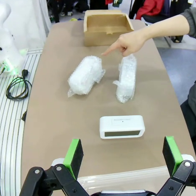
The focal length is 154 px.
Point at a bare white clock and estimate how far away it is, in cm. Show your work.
Position in the image: (122, 126)
Opposite edges: (99, 127), (144, 126)
Size in pixels = sqrt((144 - 99)**2 + (127 - 126)**2) = 45 px
True size ~ 13.1 cm
Distance = focal length * true size / size in pixels = 154 * 13.1 / 45 = 44.8 cm
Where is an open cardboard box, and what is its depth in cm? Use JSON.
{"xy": [106, 21], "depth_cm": 82.0}
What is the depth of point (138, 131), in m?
0.451
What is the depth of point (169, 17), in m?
2.120
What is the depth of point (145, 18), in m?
1.984
